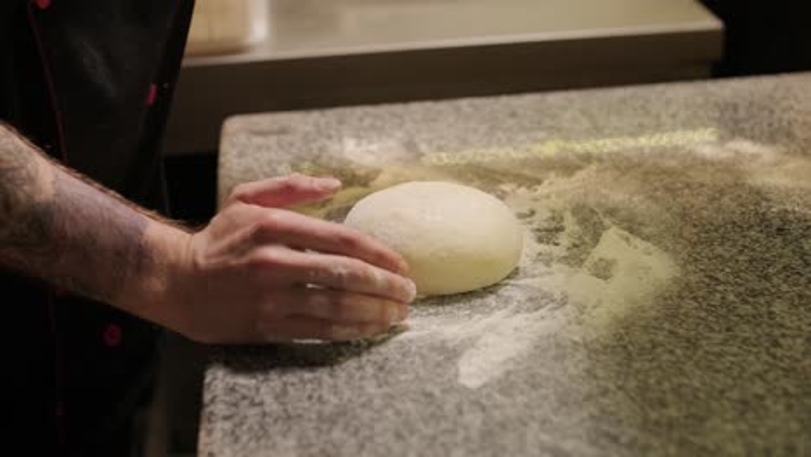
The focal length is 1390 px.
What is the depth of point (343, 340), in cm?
98.0
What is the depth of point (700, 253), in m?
1.06
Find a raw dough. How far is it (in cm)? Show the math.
Location: (444, 234)
Opposite edges: (354, 206), (519, 257)
Size in the image = sqrt((519 - 354)^2 + (257 - 206)^2) = 173 px
True size ≈ 13.0 cm
Depth = focal length * true size / size in the image = 1390 * 13.0 / 173 = 104.5 cm
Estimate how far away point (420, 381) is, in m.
0.94
